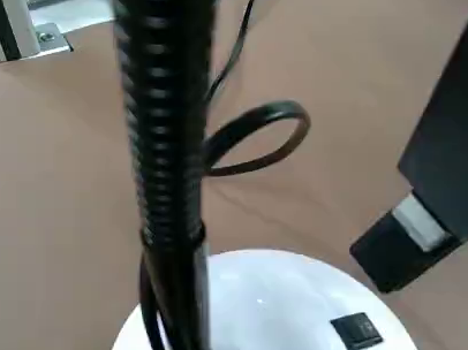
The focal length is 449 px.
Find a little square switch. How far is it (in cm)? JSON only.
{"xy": [352, 329], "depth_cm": 20.0}
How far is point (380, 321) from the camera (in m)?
0.203
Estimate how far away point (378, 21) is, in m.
0.403
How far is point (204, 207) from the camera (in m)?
0.262
